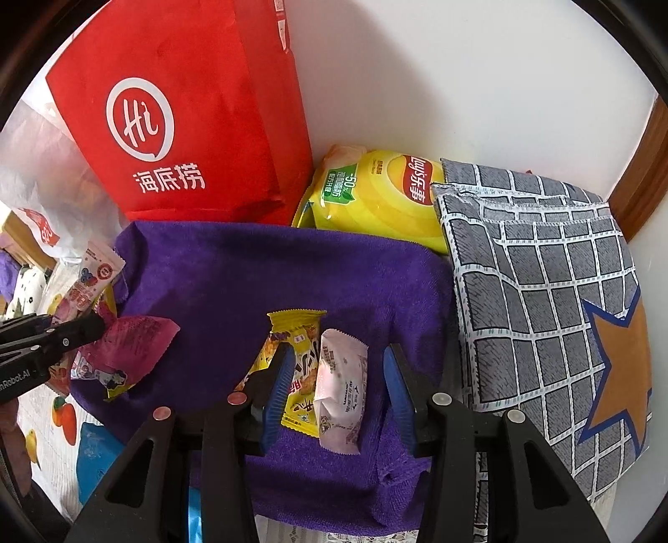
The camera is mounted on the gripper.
**Question:** Point (156, 150) and point (477, 140): which one is nearer to the camera?
**Answer:** Point (156, 150)

**Question:** How far is point (169, 232) from where the picture was taken?
**Answer:** 0.226 metres

**Question:** Now determine: point (203, 297) or point (287, 426), which is farther from the camera?
**Answer:** Point (203, 297)

**Question:** How far off is point (477, 140) from point (203, 297)?
**Answer:** 0.325 metres

**Question:** With point (393, 326) as zero, what's the depth of point (436, 137)?
**Answer:** 0.046 metres

